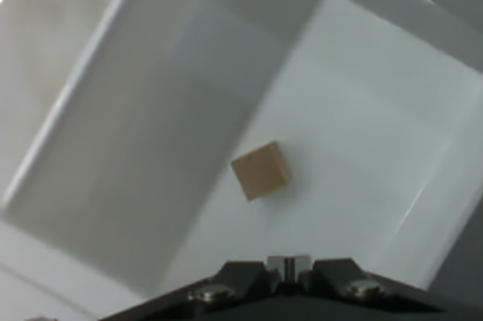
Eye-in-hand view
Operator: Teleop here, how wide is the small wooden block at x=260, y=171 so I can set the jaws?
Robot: approx. 0.8 inches
